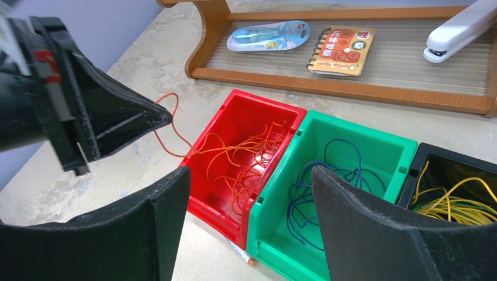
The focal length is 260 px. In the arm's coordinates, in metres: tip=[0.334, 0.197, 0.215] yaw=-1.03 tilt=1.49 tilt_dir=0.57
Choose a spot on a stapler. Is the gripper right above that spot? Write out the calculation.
Stapler: pixel (463, 28)
Where the gripper would land: (305, 240)
Gap right in the picture ≈ 0.234 m
Gap up in the picture ≈ 0.229 m
Picture right, in the arm's axes = (cos(yaw), sin(yaw)) = (cos(-1.03), sin(-1.03)) = (0.515, -0.857)
Picture up, in the arm's axes = (-sin(yaw), cos(yaw)) = (0.857, 0.515)
Move = gap right × picture right + gap up × picture up = 0.234 × (0.515, -0.857) + 0.229 × (0.857, 0.515) = (0.317, -0.083) m
Target = tip + move = (0.334, 0.197) + (0.317, -0.083) = (0.651, 0.114) m
Distance to move = √(0.317² + (-0.083)²) = 0.328 m
Lined up (within 0.02 m)? 0.328 ≥ 0.02, so no
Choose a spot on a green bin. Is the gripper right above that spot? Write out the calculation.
Green bin: pixel (351, 126)
Where the gripper would land: (305, 240)
Gap right in the picture ≈ 0.073 m
Gap up in the picture ≈ 0.101 m
Picture right, in the arm's axes = (cos(yaw), sin(yaw)) = (cos(-1.03), sin(-1.03)) = (0.515, -0.857)
Picture up, in the arm's axes = (-sin(yaw), cos(yaw)) = (0.857, 0.515)
Move = gap right × picture right + gap up × picture up = 0.073 × (0.515, -0.857) + 0.101 × (0.857, 0.515) = (0.124, -0.011) m
Target = tip + move = (0.334, 0.197) + (0.124, -0.011) = (0.458, 0.186) m
Distance to move = √(0.124² + (-0.011)²) = 0.124 m
Lined up (within 0.02 m)? 0.124 ≥ 0.02, so no
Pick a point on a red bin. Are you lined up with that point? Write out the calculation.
Red bin: pixel (231, 105)
Where the gripper would land: (305, 240)
Gap right in the picture ≈ -0.075 m
Gap up in the picture ≈ 0.176 m
Picture right, in the arm's axes = (cos(yaw), sin(yaw)) = (cos(-1.03), sin(-1.03)) = (0.515, -0.857)
Picture up, in the arm's axes = (-sin(yaw), cos(yaw)) = (0.857, 0.515)
Move = gap right × picture right + gap up × picture up = -0.075 × (0.515, -0.857) + 0.176 × (0.857, 0.515) = (0.112, 0.155) m
Target = tip + move = (0.334, 0.197) + (0.112, 0.155) = (0.446, 0.352) m
Distance to move = √(0.112² + 0.155²) = 0.191 m
Lined up (within 0.02 m)? 0.191 ≥ 0.02, so no
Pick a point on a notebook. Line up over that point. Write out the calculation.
Notebook: pixel (340, 50)
Where the gripper would land: (305, 240)
Gap right in the picture ≈ 0.091 m
Gap up in the picture ≈ 0.280 m
Picture right, in the arm's axes = (cos(yaw), sin(yaw)) = (cos(-1.03), sin(-1.03)) = (0.515, -0.857)
Picture up, in the arm's axes = (-sin(yaw), cos(yaw)) = (0.857, 0.515)
Move = gap right × picture right + gap up × picture up = 0.091 × (0.515, -0.857) + 0.280 × (0.857, 0.515) = (0.287, 0.066) m
Target = tip + move = (0.334, 0.197) + (0.287, 0.066) = (0.621, 0.263) m
Distance to move = √(0.287² + 0.066²) = 0.294 m
Lined up to begin with (within 0.02 m)? 0.294 ≥ 0.02, so no
